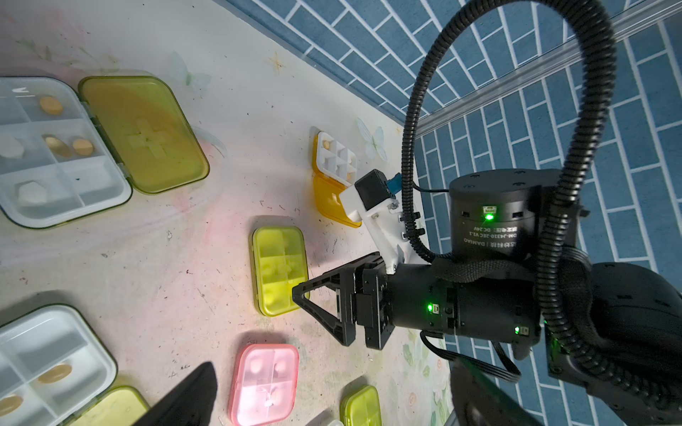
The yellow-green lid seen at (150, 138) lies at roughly 22.5 cm from the camera.
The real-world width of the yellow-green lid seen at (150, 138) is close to 7.2 cm.
